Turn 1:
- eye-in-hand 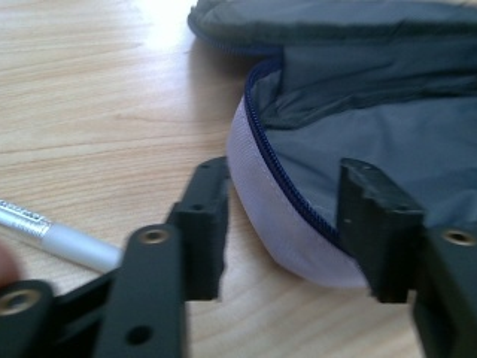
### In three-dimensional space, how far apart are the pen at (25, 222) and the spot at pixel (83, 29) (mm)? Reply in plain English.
136 mm or so.

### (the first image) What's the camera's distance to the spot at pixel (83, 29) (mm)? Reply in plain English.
Looks like 207 mm.

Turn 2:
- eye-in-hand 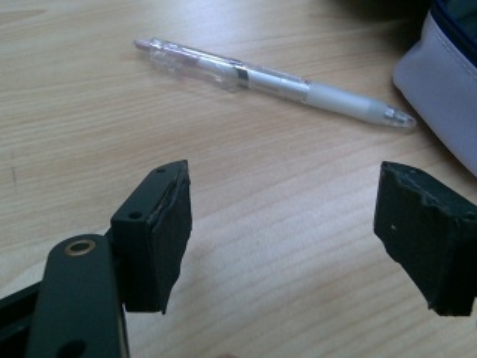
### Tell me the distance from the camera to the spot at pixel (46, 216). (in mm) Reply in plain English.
That's 134 mm.

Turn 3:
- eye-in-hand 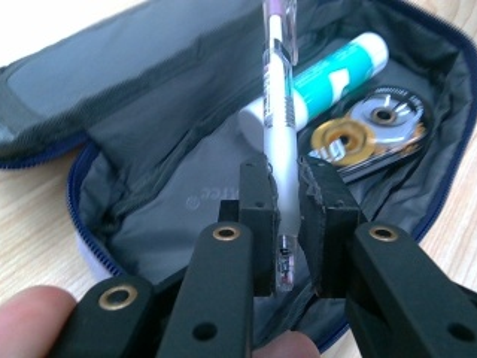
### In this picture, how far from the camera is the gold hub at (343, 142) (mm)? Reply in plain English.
The gold hub at (343, 142) sits about 158 mm away.

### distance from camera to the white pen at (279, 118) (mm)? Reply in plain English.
110 mm.

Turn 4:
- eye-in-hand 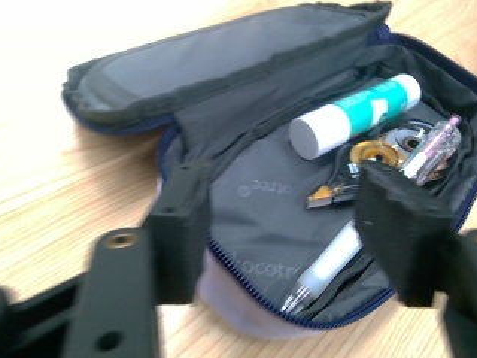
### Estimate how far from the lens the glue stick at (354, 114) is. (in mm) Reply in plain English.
The glue stick at (354, 114) sits about 188 mm away.

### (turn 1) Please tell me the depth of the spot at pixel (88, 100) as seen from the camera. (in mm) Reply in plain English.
Estimated at 178 mm.

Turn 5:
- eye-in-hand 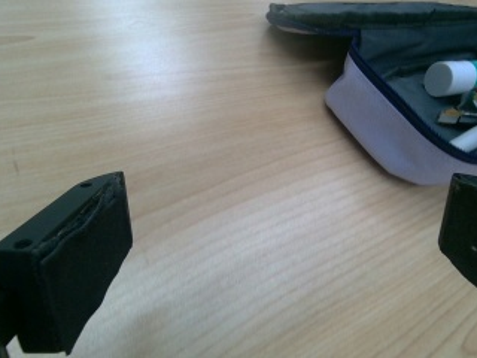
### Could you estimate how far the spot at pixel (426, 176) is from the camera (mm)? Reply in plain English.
181 mm, roughly.

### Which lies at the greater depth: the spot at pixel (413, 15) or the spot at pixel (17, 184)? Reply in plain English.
The spot at pixel (413, 15) is farther.

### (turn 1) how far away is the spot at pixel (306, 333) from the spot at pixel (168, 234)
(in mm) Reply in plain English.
The distance is about 87 mm.

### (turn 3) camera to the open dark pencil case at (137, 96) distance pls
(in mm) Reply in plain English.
Roughly 138 mm.

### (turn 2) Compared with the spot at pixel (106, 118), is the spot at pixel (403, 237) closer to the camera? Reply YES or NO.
YES

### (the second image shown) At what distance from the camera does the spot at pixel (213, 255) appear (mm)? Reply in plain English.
It's roughly 127 mm from the lens.

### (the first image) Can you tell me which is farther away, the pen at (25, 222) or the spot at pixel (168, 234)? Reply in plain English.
I'd go with the pen at (25, 222).

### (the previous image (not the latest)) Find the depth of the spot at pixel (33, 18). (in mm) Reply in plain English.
248 mm from the camera.

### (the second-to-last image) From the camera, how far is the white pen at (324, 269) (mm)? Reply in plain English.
Roughly 138 mm from the viewpoint.

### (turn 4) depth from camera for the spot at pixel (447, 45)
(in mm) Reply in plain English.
Around 303 mm.

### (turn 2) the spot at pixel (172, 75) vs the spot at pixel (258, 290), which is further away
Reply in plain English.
The spot at pixel (172, 75) is the farther one.

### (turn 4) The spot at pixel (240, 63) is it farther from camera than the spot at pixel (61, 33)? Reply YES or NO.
NO

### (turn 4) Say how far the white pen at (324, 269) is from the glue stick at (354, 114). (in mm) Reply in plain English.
Approximately 97 mm.

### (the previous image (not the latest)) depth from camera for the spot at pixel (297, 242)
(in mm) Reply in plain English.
Roughly 154 mm from the viewpoint.

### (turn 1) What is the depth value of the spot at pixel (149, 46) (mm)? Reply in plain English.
The spot at pixel (149, 46) sits about 206 mm away.

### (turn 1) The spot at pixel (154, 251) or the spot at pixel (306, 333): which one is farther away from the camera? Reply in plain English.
My answer is the spot at pixel (306, 333).

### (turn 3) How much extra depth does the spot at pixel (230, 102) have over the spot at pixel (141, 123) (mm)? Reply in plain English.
It's 34 mm deeper.

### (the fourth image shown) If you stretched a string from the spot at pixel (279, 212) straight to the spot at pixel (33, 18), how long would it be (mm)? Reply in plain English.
237 mm

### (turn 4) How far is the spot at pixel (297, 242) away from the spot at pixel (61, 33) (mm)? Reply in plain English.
Roughly 228 mm in a straight line.

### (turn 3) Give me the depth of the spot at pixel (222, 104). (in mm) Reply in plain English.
Maybe 177 mm.

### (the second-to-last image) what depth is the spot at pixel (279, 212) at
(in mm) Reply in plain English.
About 167 mm.

